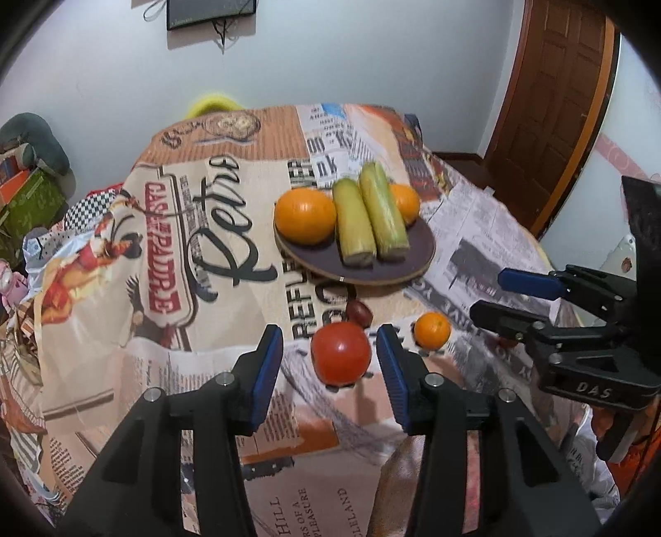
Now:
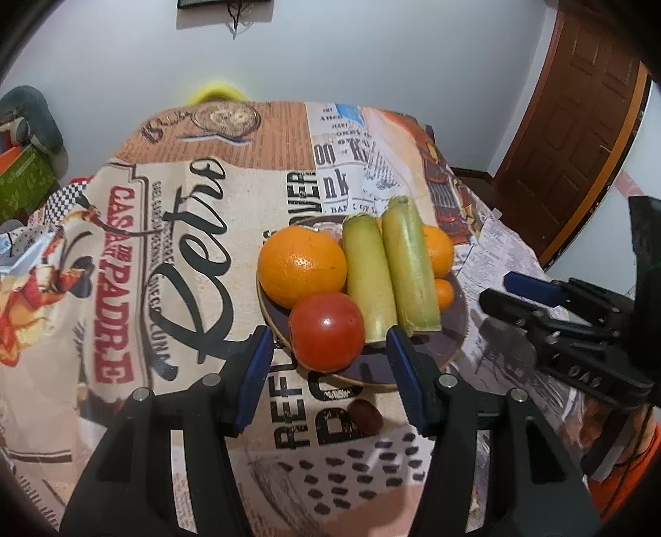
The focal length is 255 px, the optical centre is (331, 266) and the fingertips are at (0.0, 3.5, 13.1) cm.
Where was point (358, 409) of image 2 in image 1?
[353, 307]
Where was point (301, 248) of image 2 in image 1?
[303, 198]
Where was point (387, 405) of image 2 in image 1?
[375, 306]
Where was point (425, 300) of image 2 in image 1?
[393, 226]
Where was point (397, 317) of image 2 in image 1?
[374, 239]
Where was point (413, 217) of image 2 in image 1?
[380, 173]
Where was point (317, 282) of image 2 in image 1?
[316, 219]
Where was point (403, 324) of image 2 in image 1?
[379, 245]
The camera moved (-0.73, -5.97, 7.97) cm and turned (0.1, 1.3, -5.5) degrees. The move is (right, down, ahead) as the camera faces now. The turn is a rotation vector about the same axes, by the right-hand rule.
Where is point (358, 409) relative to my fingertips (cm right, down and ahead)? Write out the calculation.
Same point in image 1: (353, 307)
Lens distortion: too large to triangulate
Estimated depth: about 15.2 cm
Right of the camera: about 1.9 cm
Down from the camera: about 9.7 cm
From the fingertips = (right, down, depth) - fingertips = (1.9, 9.7, 15.2) - (0.0, 3.5, 13.1) = (1.9, 6.2, 2.1) cm
Between the fingers? no
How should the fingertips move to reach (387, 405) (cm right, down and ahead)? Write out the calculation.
Same point in image 1: (375, 306)
Lens distortion: too large to triangulate
Estimated depth: about 16.5 cm
Right of the camera: about 4.1 cm
Down from the camera: about 10.4 cm
From the fingertips = (right, down, depth) - fingertips = (4.1, 10.4, 16.5) - (0.0, 3.5, 13.1) = (4.1, 6.9, 3.4) cm
Between the fingers? no
